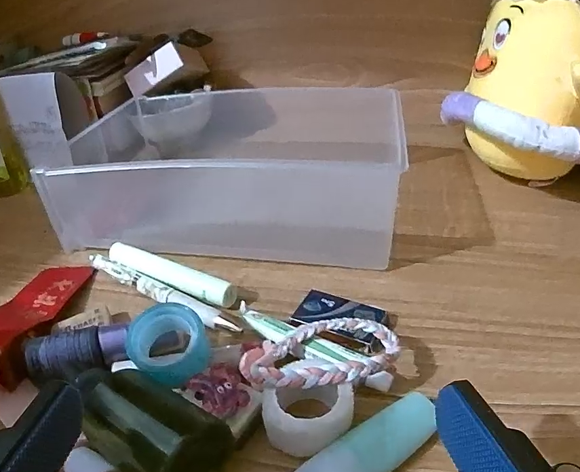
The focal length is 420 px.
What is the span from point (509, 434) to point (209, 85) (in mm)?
461

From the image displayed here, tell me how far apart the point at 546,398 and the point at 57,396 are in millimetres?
210

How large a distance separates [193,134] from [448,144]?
0.262 m

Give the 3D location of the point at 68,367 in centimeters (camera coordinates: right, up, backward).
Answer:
(-11.4, -6.6, -18.6)

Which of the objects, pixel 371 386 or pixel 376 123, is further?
pixel 376 123

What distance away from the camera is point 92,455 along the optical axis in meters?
0.146

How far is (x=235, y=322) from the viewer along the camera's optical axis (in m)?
0.226

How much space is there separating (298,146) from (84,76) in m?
0.245

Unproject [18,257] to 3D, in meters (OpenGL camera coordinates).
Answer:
(-0.238, -0.015, -0.314)

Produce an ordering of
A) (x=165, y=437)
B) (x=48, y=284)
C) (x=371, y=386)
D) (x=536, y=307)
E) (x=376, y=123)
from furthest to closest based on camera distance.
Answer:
(x=376, y=123) → (x=48, y=284) → (x=536, y=307) → (x=371, y=386) → (x=165, y=437)

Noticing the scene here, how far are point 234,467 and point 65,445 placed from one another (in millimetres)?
96

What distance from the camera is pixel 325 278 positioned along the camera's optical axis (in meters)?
0.261

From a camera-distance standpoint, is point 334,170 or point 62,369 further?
point 334,170

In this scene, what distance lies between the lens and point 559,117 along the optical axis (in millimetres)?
267

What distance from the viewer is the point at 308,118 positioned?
0.369 m

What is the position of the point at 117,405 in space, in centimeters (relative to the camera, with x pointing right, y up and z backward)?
(-6.7, -6.6, -14.5)

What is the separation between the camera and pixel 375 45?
0.427m

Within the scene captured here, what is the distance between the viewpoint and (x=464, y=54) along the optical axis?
16.01 inches

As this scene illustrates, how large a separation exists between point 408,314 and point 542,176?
197 mm

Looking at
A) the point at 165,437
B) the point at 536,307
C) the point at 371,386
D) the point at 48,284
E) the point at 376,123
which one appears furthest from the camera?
the point at 376,123

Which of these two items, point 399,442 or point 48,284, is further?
point 48,284

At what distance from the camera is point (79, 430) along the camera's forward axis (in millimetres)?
92

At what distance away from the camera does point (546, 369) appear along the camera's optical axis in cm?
18.4
